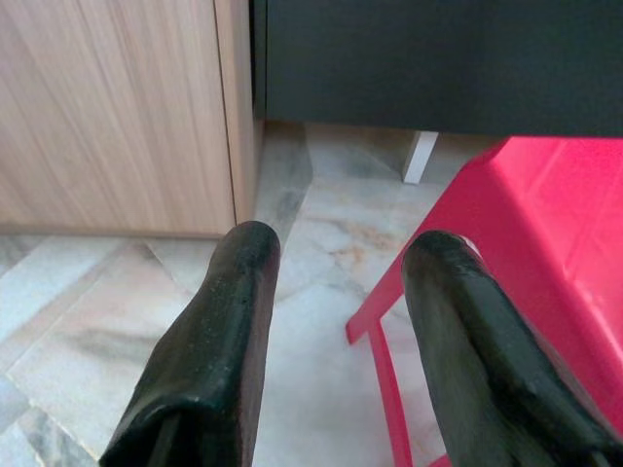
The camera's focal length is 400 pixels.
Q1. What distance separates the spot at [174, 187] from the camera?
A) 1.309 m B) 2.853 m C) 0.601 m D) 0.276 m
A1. C)

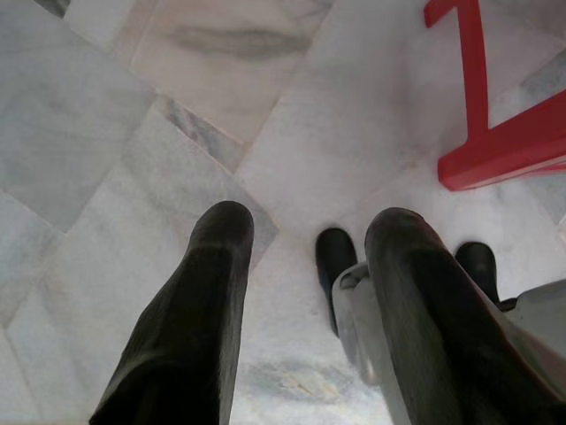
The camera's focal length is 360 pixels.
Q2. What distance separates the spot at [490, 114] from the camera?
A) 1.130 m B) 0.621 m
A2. B)

